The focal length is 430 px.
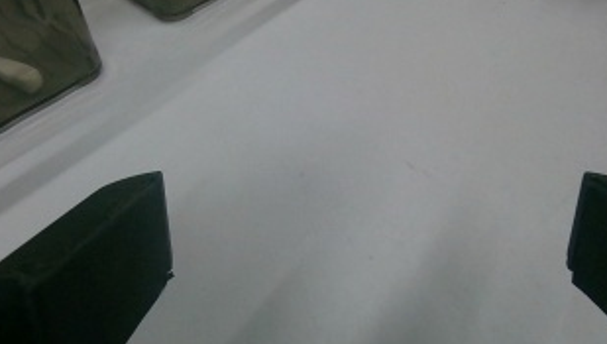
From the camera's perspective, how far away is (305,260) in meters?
0.141

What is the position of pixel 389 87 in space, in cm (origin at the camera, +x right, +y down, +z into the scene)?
(3.9, -3.8, 18.9)

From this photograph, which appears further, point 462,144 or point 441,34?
point 441,34

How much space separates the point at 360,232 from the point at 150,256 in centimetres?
8.0

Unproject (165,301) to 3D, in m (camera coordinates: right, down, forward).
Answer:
(-0.041, 0.039, 0.132)

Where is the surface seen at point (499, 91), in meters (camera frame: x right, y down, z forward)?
(0.091, -0.037, 0.191)

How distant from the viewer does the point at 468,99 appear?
187 millimetres

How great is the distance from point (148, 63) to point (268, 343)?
0.429ft

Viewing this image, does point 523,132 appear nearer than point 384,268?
No

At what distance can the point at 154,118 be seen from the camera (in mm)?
173

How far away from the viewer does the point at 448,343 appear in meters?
0.127

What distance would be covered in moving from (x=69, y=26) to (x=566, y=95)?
21.4 cm

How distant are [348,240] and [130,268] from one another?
8.2 cm

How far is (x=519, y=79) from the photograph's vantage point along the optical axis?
7.72 inches

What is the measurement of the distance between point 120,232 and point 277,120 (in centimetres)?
10.7

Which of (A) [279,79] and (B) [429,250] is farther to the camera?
(A) [279,79]

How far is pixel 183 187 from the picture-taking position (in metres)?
0.156

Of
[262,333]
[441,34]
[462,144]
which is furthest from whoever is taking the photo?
[441,34]

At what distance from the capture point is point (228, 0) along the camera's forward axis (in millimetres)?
220

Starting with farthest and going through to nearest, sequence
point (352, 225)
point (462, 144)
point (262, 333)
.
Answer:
point (462, 144), point (352, 225), point (262, 333)

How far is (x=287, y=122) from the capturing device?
6.88 inches

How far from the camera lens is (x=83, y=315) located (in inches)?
2.63
